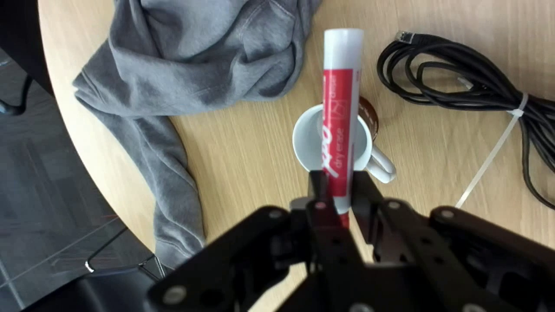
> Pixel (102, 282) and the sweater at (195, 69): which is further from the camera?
pixel (102, 282)
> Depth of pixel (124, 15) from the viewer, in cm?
41.5 cm
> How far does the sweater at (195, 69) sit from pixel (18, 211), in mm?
2512 mm
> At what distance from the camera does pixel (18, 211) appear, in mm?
2207 mm
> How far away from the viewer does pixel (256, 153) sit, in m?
0.513 m
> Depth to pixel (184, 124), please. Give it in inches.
21.3 in
